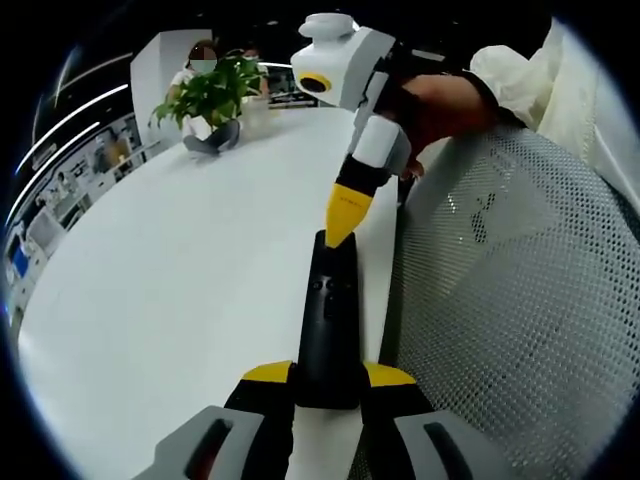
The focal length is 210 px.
camera-nearest of the point at (426,379) and the broad white round table @ (170,270) ... The point at (426,379)
depth at the point at (242,310) ... 155 millimetres
d(the point at (175,394), the broad white round table @ (170,270)) ... 135 millimetres
depth to the point at (461,388) ... 89 millimetres
